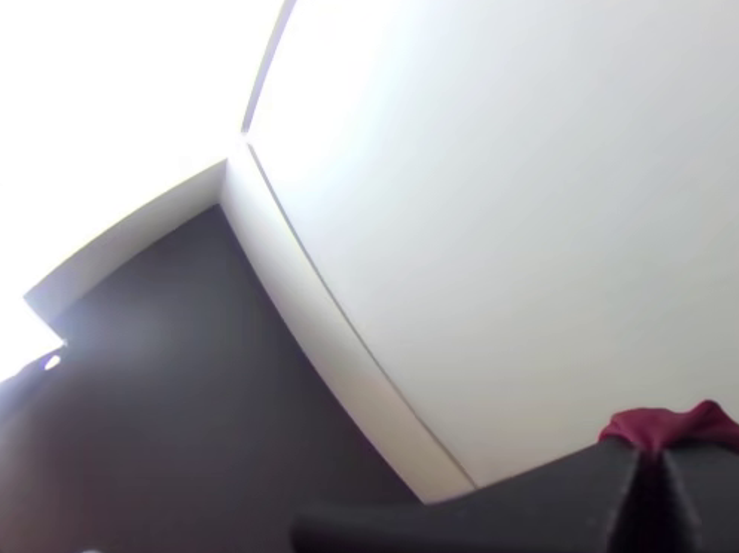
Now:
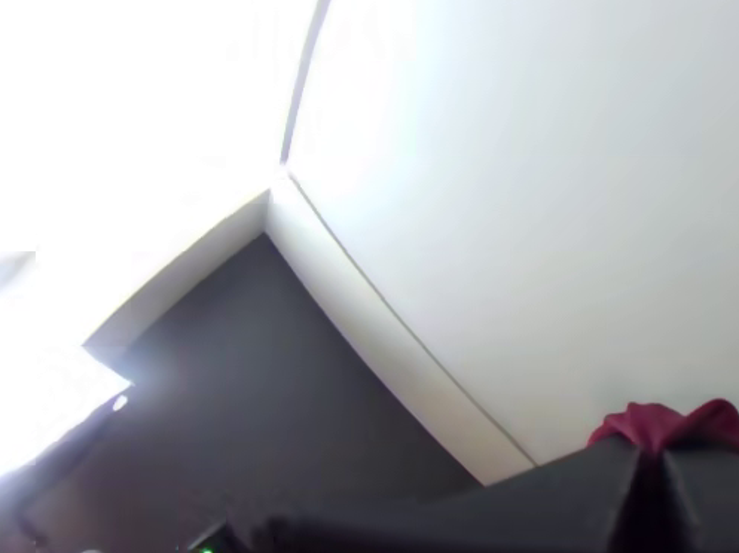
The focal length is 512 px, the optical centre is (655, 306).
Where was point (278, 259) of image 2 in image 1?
[228, 232]
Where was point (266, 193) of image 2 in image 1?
[224, 163]
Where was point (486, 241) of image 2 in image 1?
[438, 237]
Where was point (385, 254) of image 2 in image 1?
[334, 241]
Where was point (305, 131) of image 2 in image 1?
[269, 102]
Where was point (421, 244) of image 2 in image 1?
[371, 234]
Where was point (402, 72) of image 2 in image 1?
[373, 48]
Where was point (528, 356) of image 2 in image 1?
[469, 363]
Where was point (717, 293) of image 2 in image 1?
[675, 316]
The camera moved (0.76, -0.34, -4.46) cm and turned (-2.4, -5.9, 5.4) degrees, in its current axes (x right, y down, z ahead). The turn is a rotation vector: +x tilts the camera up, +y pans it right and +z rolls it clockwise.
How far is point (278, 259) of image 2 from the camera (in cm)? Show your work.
Match in image 1: (228, 232)
Lens distortion: too large to triangulate
Depth ≈ 150.7 cm
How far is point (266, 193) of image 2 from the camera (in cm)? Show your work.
Match in image 1: (224, 163)
Lens distortion: too large to triangulate
Depth ≈ 126.4 cm
